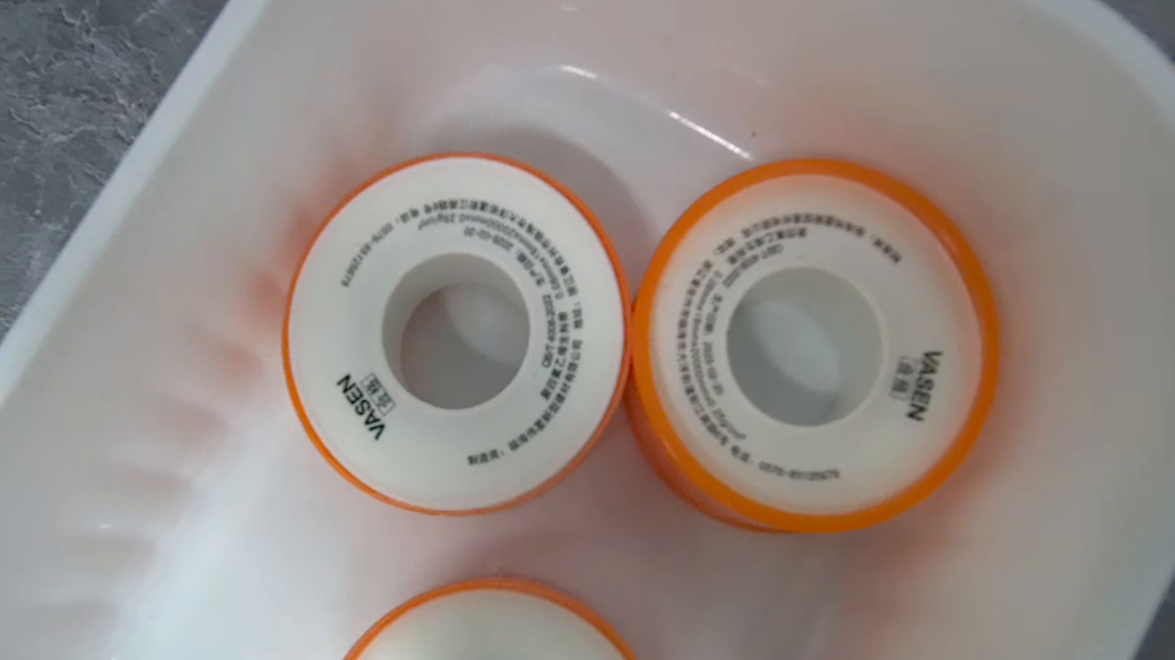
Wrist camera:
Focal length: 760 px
distance from camera to the white-faced spool at (814,327)? Answer in cm. A rough figure will do. Tell me briefly.
Answer: The depth at the white-faced spool at (814,327) is 16 cm.
Quick check: width of the white-faced spool at (814,327)? Answer in cm. A rough figure will do. Use a full sentence.
Answer: The estimated width of the white-faced spool at (814,327) is 7 cm.
